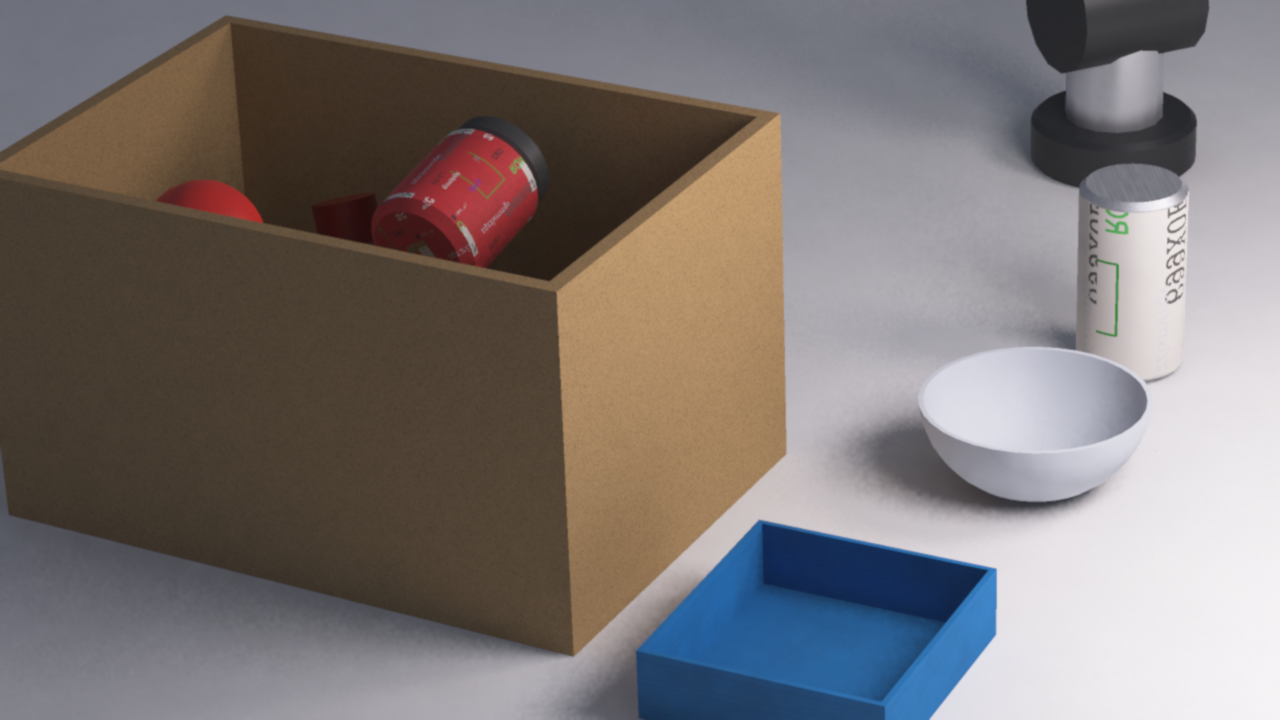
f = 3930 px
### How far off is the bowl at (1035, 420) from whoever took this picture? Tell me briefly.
Estimated at 2.34m.

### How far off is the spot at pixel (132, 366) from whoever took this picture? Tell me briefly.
Estimated at 2.21m.

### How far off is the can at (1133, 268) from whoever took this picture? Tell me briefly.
Estimated at 2.37m.

